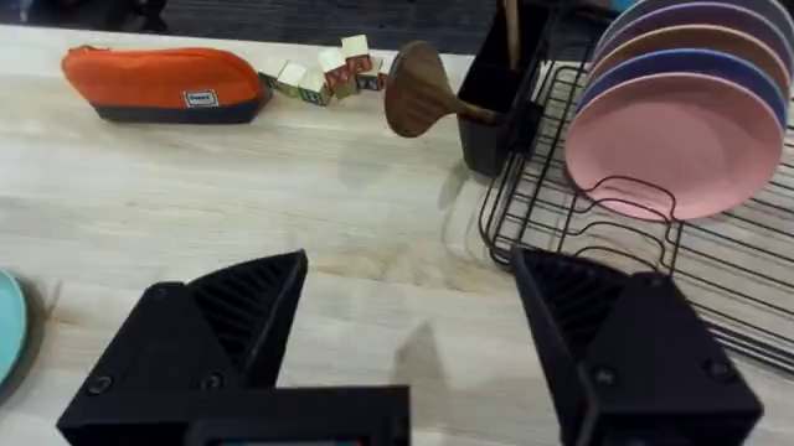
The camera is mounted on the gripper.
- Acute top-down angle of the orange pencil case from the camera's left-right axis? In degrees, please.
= 5
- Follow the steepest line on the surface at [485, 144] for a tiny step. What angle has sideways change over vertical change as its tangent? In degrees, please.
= 2
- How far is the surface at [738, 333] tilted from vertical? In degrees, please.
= 90
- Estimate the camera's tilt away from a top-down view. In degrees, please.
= 23
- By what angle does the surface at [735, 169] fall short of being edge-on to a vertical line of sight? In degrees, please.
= 16
